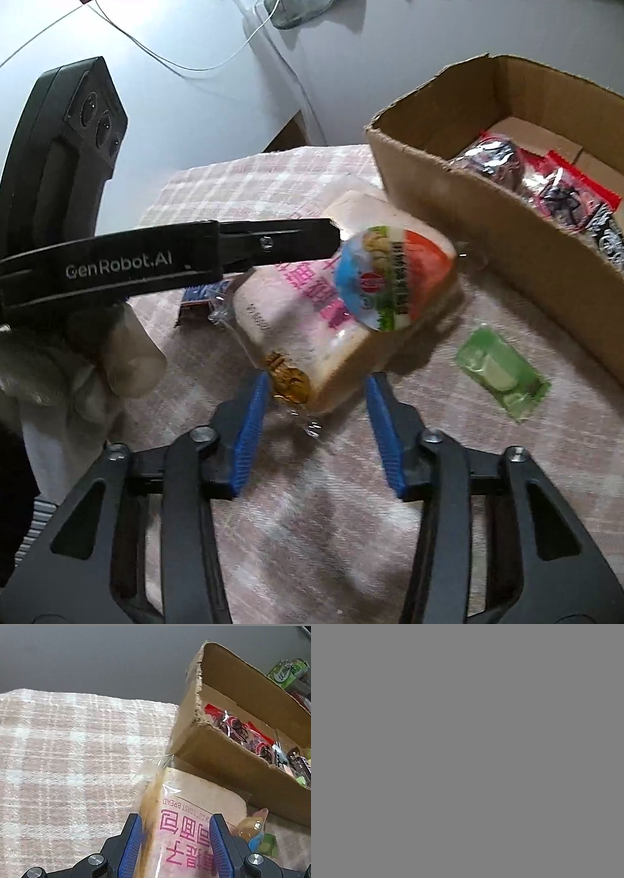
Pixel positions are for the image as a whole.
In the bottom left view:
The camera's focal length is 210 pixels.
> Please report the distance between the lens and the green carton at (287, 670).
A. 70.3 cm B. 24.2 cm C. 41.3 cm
A
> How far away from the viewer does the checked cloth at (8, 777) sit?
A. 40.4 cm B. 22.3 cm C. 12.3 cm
C
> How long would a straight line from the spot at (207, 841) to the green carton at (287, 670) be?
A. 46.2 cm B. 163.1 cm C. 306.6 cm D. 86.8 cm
D
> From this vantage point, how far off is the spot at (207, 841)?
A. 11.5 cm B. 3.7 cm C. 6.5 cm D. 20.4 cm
A
